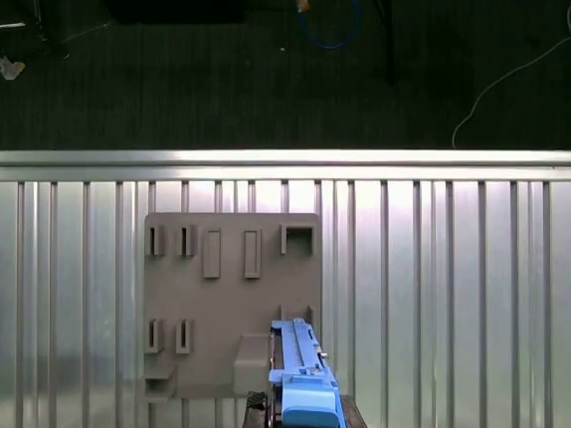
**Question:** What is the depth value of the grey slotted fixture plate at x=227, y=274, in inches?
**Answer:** 18.1 in

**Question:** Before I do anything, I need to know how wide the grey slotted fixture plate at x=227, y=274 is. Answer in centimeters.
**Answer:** 20.5 cm

